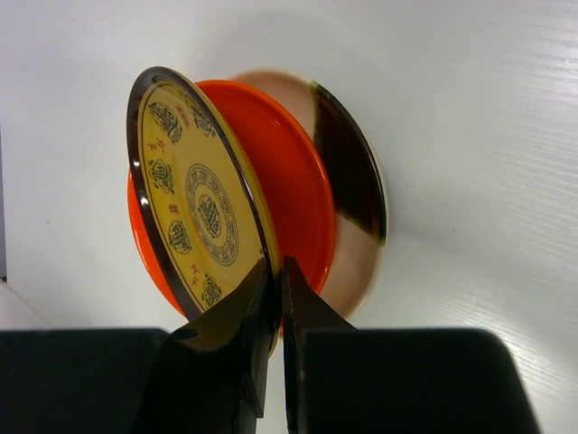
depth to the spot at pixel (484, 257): 17.3 centimeters
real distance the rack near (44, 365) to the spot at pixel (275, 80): Not in the image
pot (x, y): No pot visible
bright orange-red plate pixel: (293, 199)
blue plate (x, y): Blue plate not visible
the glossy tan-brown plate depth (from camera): 19.4 centimeters
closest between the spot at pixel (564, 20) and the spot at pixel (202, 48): The spot at pixel (564, 20)
